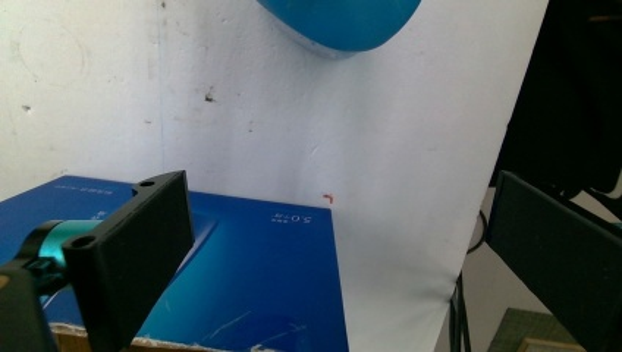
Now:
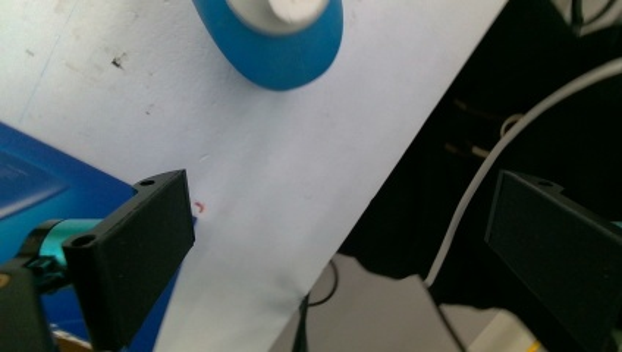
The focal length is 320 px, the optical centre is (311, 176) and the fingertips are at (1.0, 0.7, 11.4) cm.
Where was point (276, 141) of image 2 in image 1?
[377, 105]
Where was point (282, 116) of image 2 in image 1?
[374, 77]
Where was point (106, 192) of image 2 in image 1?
[248, 216]
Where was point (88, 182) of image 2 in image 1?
[231, 211]
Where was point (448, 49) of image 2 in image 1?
out of view
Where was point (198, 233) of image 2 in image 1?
[336, 223]
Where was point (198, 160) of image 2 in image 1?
[310, 155]
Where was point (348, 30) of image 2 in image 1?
out of view
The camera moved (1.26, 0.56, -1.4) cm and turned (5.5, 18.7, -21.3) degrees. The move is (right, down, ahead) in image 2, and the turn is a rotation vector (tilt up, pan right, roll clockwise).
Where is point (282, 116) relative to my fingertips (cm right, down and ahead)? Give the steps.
Match in image 1: (374, 77)
Lens distortion: small, but the shift is too small to rely on once the turn is undone
Depth ~ 28.7 cm
Right of the camera = (x - centre x) * depth / focal length = (282 - 311) * 28.7 / 320 = -2.6 cm
Down from the camera = (y - centre y) * depth / focal length = (116 - 176) * 28.7 / 320 = -5.4 cm
From the fingertips = (right, down, depth) - fingertips = (-2.6, -5.4, 28.7) - (1.0, 0.7, 11.4) = (-3.6, -6.1, 17.3) cm
Between the fingers? no
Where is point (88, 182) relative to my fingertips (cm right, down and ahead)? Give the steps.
Match in image 1: (231, 211)
Lens distortion: small
With the camera's turn undone = (231, 211) rotated by (-5.5, -18.7, 21.3) degrees = (91, 191)
Parallax in y = 191 - 182 = 9 px, too small to triangulate
Depth ~ 24.1 cm
Right of the camera ~ -17.0 cm
Down from the camera ~ 0.5 cm
From the fingertips = (right, down, depth) - fingertips = (-17.0, 0.5, 24.1) - (1.0, 0.7, 11.4) = (-18.0, -0.2, 12.7) cm
Between the fingers? no
